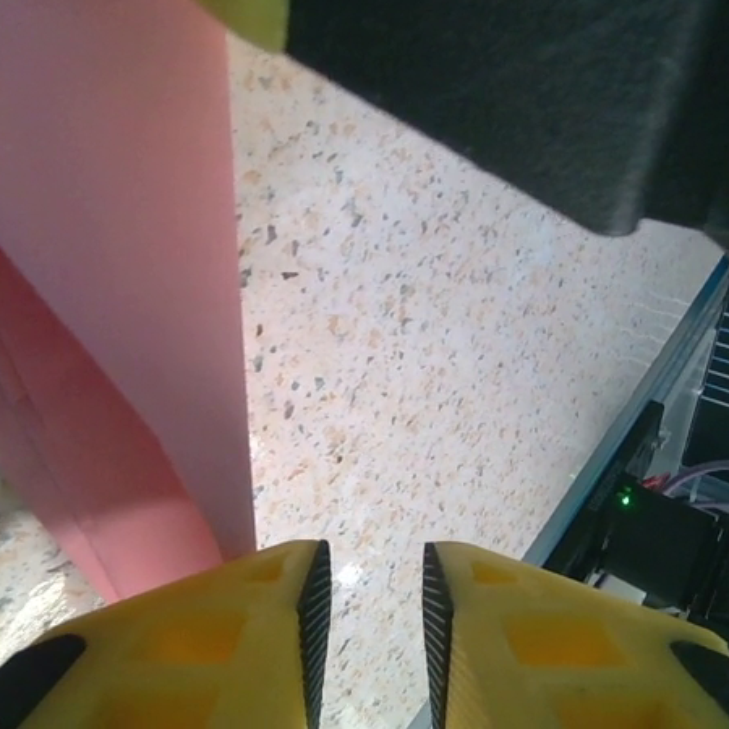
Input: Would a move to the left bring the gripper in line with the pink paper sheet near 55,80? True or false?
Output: True
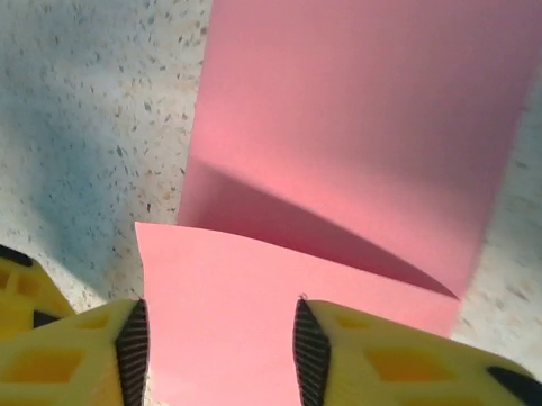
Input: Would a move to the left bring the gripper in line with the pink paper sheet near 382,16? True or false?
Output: False
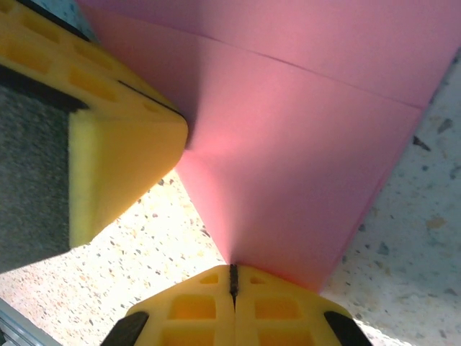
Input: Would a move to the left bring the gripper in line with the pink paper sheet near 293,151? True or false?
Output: False
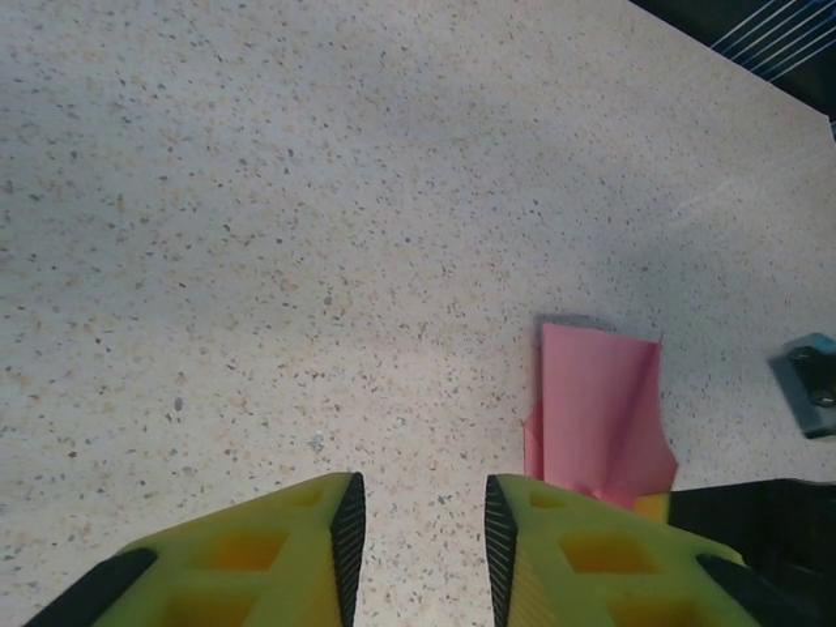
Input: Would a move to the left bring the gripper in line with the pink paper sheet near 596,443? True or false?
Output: False
